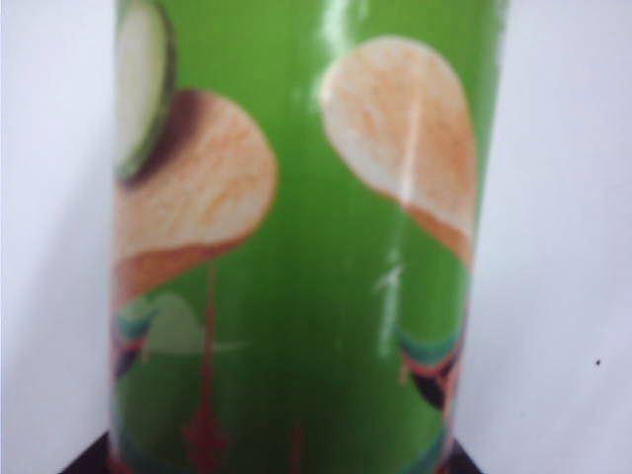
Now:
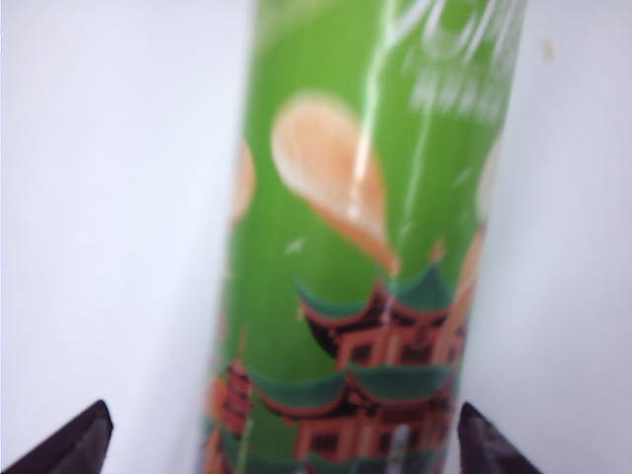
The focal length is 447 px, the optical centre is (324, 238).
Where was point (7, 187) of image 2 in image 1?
out of view
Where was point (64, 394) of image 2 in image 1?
out of view
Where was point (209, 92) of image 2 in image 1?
out of view
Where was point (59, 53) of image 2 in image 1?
out of view
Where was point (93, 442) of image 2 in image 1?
on the gripper
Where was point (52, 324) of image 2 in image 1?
out of view
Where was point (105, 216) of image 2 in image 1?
out of view
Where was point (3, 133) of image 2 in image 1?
out of view
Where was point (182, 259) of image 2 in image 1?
out of view
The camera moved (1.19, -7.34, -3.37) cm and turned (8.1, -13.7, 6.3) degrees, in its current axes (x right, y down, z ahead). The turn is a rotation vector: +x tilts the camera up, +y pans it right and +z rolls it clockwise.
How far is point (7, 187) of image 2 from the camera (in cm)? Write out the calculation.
Same point in image 1: out of view, so can't triangulate
Depth by eye ≈ 19.0 cm
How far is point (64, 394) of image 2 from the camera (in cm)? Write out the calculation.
Same point in image 1: out of view, so can't triangulate
Depth by eye ≈ 18.8 cm
